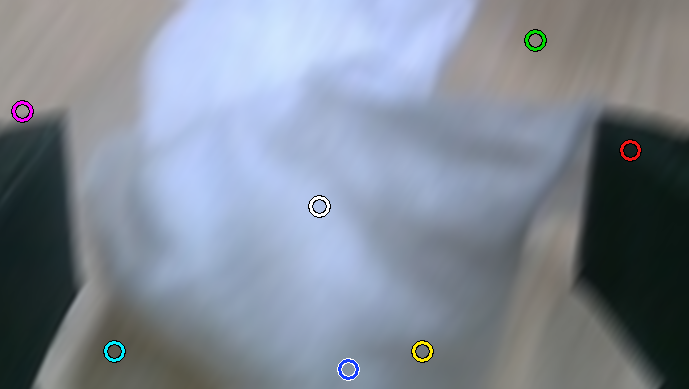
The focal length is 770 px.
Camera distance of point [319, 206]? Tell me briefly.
Estimated at 97 millimeters.
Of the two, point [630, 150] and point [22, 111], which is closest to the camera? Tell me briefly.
Point [630, 150] is nearer.
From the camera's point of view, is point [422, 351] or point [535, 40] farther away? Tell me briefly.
Point [535, 40], it's more distant.
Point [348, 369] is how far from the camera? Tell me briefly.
96 millimeters.
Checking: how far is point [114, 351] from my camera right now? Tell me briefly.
Maybe 129 millimeters.
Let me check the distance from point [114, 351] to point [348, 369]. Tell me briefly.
51 millimeters or so.
